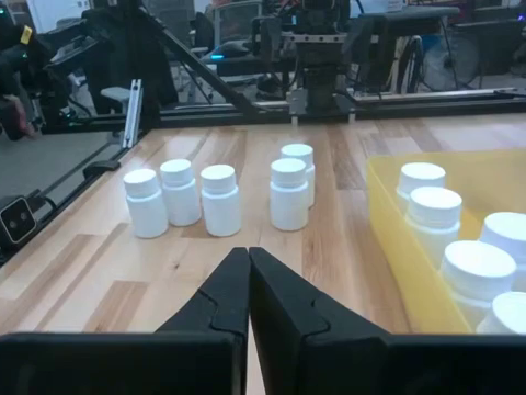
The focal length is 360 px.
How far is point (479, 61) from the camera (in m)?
2.993
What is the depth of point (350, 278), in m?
0.314
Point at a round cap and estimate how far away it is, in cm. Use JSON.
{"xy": [218, 177], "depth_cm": 36.1}
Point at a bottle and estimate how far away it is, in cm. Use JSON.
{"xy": [145, 199], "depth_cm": 38.0}
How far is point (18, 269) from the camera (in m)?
0.377
